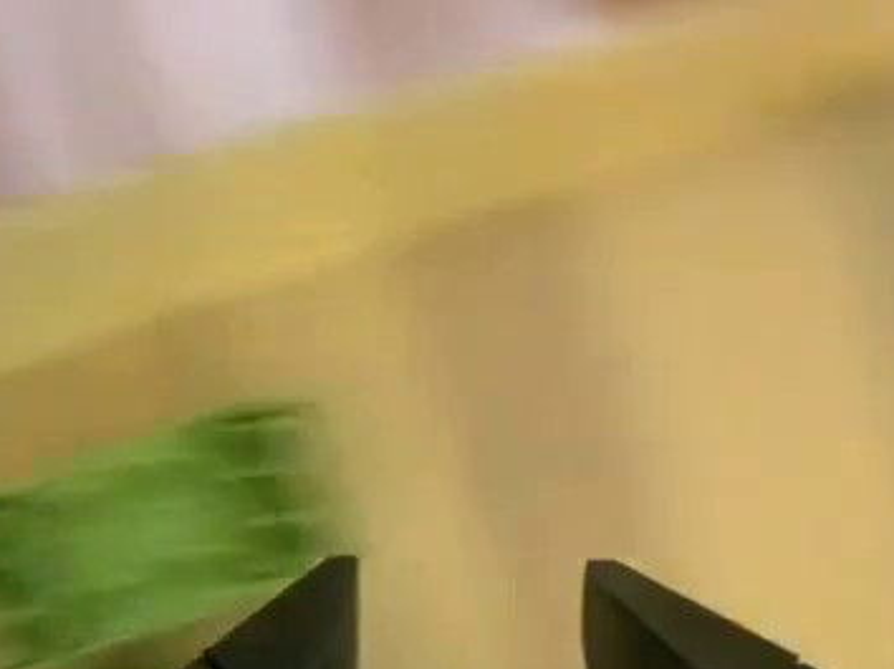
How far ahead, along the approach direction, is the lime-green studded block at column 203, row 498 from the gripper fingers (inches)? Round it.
2 in
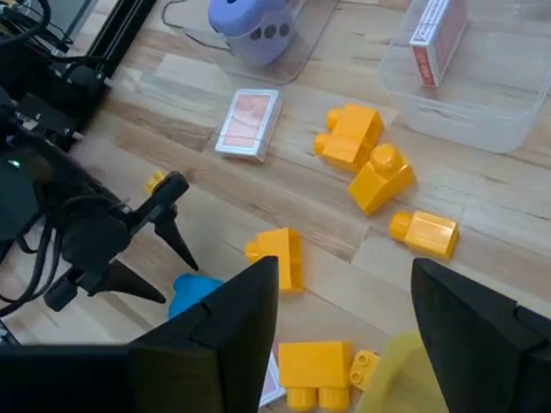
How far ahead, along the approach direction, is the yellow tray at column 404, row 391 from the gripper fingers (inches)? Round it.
6 in
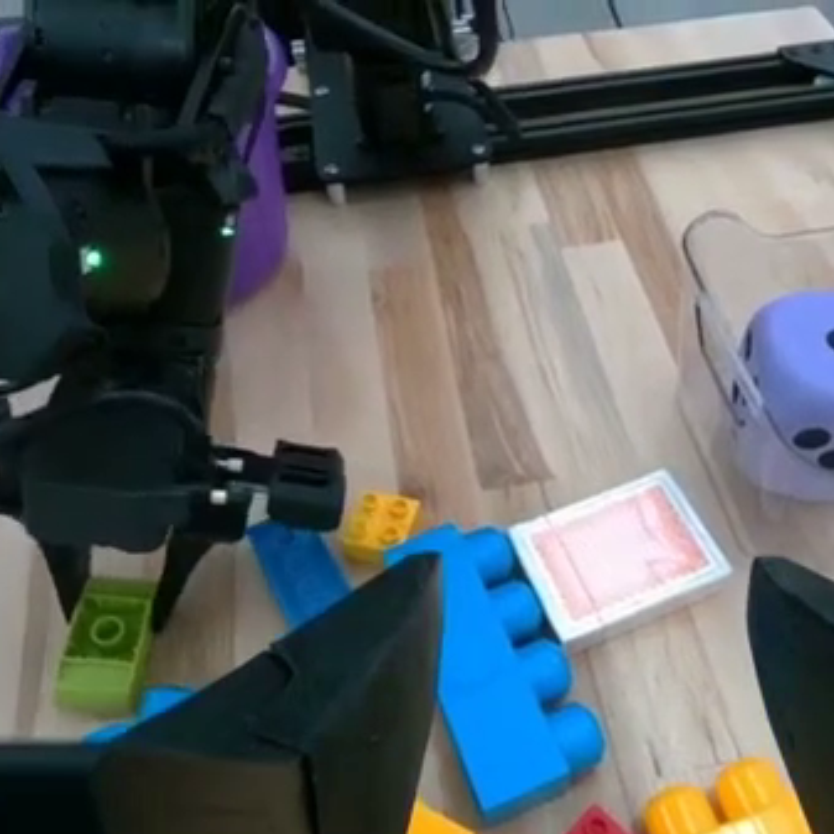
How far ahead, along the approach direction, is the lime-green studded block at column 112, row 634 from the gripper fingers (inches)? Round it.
9 in
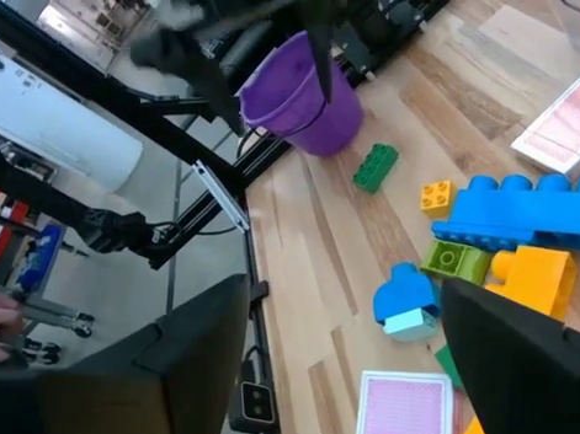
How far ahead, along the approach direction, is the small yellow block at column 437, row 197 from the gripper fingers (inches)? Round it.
12 in
